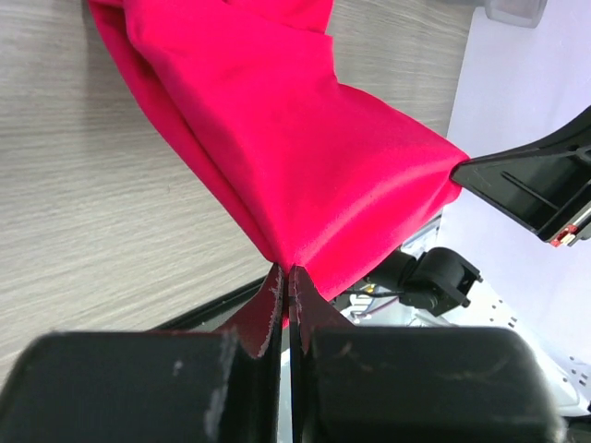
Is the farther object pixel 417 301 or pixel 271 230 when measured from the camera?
pixel 417 301

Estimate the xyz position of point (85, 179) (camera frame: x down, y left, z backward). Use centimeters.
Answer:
(-2.8, 13.4, -22.8)

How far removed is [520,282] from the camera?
0.732 m

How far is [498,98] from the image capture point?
2.186 feet

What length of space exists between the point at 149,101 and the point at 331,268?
135 mm

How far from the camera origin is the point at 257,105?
23.7 centimetres

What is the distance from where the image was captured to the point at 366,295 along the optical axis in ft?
1.931

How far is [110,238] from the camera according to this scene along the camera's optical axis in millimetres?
251

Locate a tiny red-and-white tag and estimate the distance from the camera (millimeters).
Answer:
(565,235), 266 millimeters

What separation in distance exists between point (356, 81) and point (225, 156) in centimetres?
29.2

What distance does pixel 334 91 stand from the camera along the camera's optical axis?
0.973 ft

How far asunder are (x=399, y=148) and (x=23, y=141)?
0.221 m

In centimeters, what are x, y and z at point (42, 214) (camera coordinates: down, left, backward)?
(-0.5, 15.2, -21.5)

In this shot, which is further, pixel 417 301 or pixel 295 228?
pixel 417 301

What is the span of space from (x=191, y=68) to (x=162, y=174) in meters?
0.089

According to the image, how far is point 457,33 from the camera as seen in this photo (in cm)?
59.8

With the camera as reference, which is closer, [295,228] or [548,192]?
[295,228]

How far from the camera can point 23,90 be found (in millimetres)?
191
